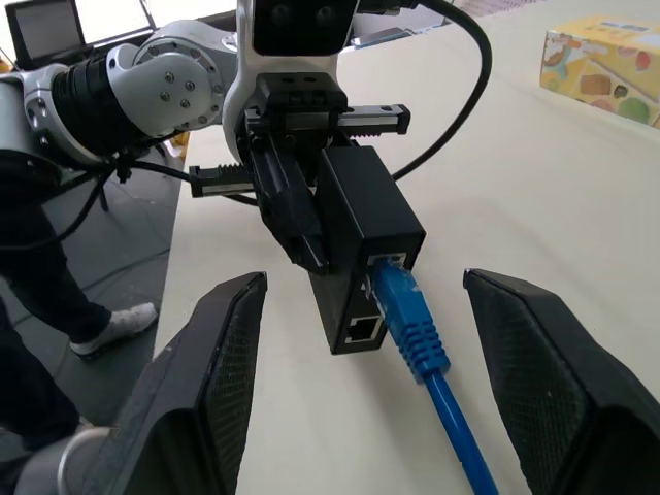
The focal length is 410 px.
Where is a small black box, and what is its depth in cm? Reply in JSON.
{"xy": [369, 222], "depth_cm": 12.4}
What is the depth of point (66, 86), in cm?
24.3
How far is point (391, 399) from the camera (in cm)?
20.9
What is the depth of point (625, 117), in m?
0.363
